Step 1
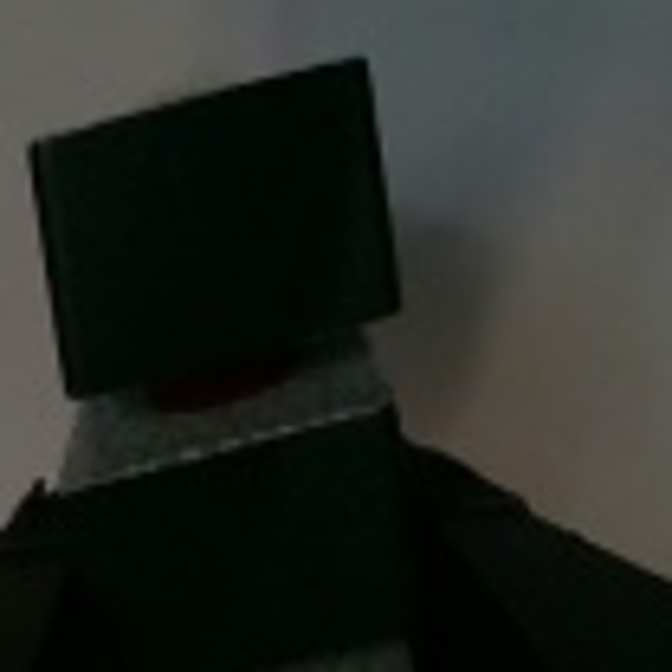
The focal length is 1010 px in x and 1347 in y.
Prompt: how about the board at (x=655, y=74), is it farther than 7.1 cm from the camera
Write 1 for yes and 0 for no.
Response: 1

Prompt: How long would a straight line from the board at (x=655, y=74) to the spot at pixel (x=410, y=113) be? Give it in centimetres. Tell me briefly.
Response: About 3.6 cm.

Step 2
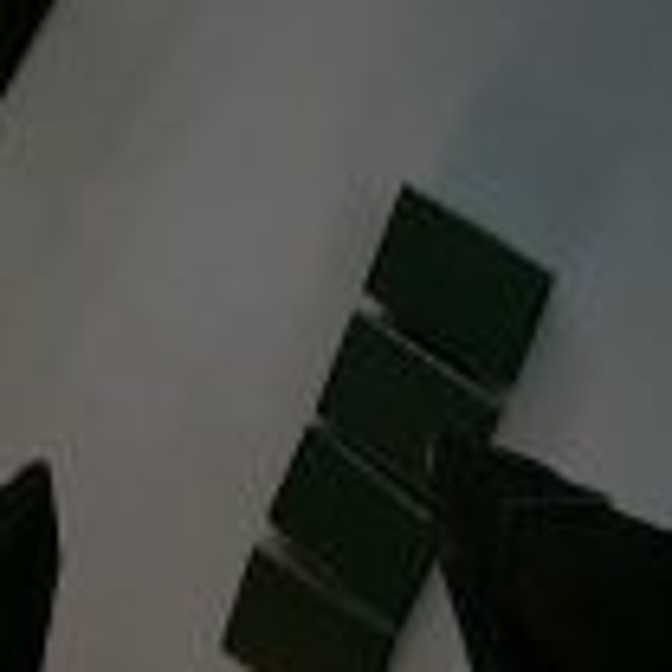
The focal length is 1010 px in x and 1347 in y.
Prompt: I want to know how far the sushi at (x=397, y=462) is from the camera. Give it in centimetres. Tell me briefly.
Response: Somewhere near 24.7 cm.

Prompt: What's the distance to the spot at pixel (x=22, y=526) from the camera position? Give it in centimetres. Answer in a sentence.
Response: Its depth is about 12.0 cm.

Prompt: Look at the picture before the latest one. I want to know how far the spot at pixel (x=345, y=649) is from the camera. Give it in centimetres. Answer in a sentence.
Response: Its depth is about 9.9 cm.

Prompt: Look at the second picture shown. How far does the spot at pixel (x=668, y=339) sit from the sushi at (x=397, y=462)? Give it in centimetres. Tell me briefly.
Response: About 7.0 cm.

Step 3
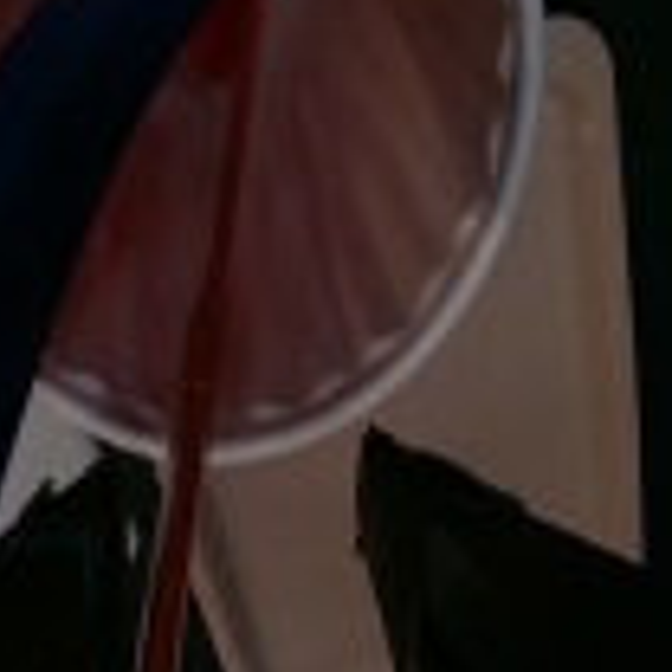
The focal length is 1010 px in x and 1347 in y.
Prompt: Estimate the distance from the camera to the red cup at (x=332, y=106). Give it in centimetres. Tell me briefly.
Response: Estimated at 21.2 cm.

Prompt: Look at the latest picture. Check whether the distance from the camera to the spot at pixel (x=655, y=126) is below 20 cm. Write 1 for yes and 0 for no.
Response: 0

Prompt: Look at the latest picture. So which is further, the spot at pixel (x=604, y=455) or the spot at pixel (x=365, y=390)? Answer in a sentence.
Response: The spot at pixel (x=604, y=455), it's more distant.

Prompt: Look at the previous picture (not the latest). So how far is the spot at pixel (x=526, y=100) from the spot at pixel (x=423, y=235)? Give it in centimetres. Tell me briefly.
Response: Just about 4.3 cm.

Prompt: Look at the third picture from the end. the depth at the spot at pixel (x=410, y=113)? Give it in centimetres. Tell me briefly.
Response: 16.4 cm or so.

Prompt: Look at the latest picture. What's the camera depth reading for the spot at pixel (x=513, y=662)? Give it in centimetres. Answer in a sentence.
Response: Its depth is about 9.8 cm.

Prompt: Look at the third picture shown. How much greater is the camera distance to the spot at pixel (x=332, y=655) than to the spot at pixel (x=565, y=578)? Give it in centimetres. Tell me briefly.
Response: by 24.6 cm

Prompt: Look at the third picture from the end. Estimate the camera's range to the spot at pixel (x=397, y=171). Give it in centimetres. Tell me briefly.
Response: 16.7 cm.

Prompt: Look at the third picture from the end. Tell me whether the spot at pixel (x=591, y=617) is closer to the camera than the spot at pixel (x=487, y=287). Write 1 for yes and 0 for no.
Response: 1

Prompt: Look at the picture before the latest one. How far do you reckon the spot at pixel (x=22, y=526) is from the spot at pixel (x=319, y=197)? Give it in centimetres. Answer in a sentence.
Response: I'd say 16.3 cm.

